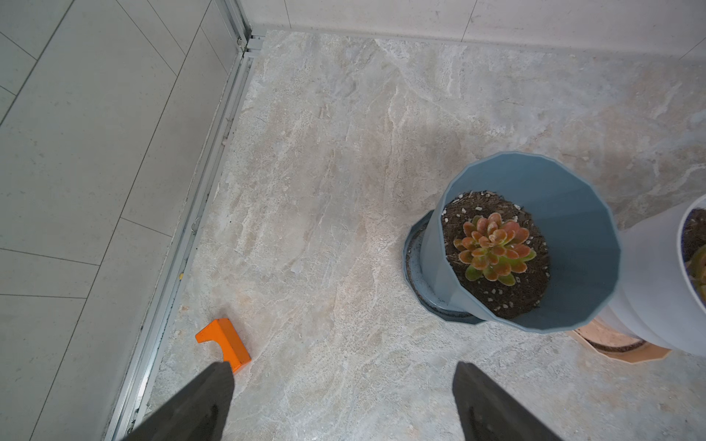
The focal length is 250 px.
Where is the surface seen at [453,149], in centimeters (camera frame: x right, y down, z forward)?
(16.1, -11.1, 35.7)

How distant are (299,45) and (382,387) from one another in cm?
50.3

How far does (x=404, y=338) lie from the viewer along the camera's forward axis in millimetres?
297

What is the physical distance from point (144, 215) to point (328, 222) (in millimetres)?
255

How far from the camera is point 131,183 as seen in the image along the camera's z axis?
0.318 meters

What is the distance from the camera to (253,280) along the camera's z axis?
323 mm

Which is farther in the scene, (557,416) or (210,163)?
(210,163)

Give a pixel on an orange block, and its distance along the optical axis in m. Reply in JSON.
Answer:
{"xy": [226, 340], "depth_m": 0.277}

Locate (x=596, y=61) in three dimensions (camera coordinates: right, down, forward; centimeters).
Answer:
(39.7, -25.0, 38.5)

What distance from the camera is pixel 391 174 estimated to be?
35.2 cm

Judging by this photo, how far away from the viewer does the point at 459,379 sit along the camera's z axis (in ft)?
0.297

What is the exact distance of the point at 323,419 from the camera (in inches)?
11.00

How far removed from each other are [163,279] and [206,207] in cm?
12.0

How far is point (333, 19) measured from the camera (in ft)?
1.408

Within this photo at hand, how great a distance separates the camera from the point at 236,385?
11.48 inches

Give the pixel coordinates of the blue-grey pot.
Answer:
[535,244]

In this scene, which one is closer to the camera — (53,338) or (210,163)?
(53,338)

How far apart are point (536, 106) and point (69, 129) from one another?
585mm

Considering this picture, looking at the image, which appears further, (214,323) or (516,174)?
(214,323)
